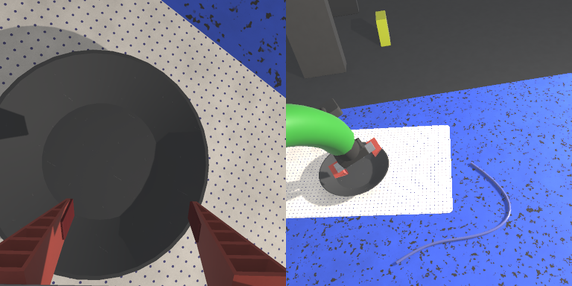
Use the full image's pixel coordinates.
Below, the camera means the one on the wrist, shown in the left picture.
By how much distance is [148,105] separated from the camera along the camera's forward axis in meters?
0.20

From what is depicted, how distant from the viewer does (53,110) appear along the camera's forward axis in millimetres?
184

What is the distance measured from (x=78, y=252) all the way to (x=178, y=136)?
0.13 metres

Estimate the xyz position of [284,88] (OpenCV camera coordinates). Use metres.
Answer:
(0.160, -0.062, 0.256)

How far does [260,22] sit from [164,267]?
0.918ft

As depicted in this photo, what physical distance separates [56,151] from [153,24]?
155 millimetres

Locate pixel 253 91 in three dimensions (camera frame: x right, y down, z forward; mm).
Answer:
(120, -56, 244)

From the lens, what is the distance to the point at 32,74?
6.57 inches

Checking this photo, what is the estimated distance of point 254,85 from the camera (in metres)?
0.24

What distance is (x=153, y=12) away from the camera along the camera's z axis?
0.22 metres

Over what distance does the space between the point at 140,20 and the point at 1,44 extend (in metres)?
0.13

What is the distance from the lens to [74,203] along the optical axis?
7.33 inches

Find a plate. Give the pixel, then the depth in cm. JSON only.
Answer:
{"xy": [96, 159], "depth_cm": 19.3}

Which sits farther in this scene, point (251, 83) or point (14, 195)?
point (251, 83)

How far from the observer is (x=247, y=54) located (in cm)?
24.7

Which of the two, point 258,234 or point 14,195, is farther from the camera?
point 258,234

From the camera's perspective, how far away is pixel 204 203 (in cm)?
22.0

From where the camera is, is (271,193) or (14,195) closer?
(14,195)
